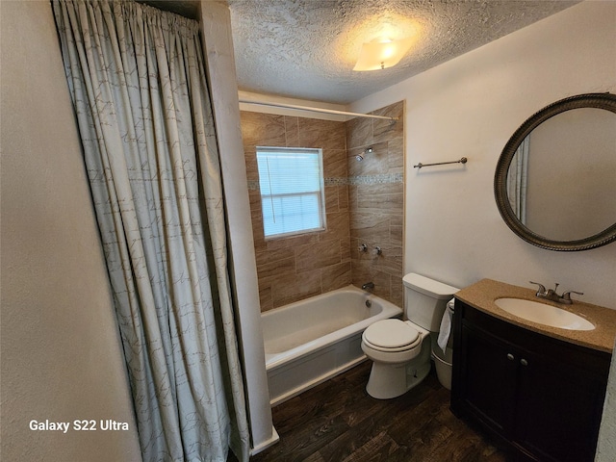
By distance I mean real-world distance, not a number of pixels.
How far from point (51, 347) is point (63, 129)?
29.4 inches

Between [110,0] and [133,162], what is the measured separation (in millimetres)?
641

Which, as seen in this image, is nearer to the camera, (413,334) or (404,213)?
(413,334)

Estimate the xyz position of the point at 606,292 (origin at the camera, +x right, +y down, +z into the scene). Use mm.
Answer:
(1590, 325, 1306)

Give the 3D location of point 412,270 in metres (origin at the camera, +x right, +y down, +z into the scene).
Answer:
(0.98, 0.38, 2.31)

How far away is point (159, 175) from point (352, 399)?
6.48 feet

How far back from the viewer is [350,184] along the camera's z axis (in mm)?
2857

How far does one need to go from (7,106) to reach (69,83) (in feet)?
1.74

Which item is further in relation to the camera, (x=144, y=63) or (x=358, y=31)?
(x=358, y=31)

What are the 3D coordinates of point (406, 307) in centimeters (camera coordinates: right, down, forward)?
(92, 71, 228)

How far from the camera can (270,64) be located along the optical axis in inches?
69.2

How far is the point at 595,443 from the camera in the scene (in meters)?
1.09

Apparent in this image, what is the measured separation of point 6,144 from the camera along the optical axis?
1.83ft

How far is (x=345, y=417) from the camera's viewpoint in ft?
5.61

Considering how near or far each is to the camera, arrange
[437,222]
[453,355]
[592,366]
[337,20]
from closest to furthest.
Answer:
1. [592,366]
2. [337,20]
3. [453,355]
4. [437,222]

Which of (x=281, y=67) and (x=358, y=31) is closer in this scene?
(x=358, y=31)

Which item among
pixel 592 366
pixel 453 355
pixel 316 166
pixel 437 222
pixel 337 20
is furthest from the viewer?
pixel 316 166

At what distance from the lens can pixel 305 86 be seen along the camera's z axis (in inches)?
85.3

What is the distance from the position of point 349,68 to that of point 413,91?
0.61 meters

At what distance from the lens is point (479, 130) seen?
170 centimetres

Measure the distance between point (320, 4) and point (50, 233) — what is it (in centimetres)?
145

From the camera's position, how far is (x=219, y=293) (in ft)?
4.14

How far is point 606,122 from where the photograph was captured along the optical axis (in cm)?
122
